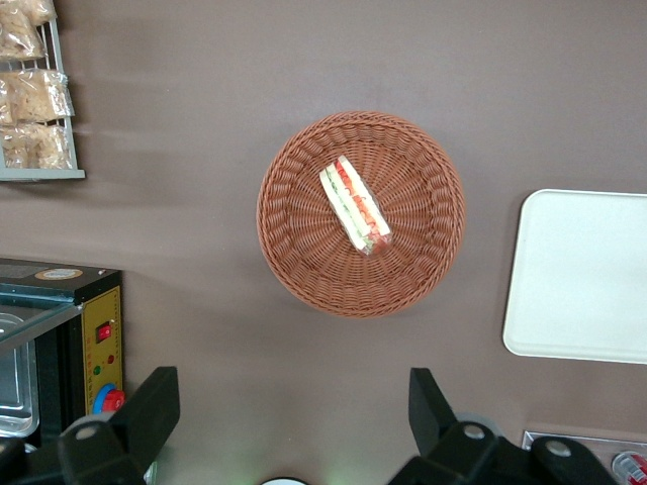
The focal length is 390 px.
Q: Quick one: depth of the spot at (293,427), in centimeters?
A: approx. 68.5 centimeters
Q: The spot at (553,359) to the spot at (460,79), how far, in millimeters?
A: approx. 464 millimeters
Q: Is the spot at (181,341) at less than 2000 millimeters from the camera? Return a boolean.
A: true
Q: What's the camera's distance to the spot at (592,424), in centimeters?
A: approx. 64.9 centimeters
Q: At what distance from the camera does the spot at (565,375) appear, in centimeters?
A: approx. 63.6 centimeters
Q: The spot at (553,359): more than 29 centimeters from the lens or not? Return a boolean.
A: true
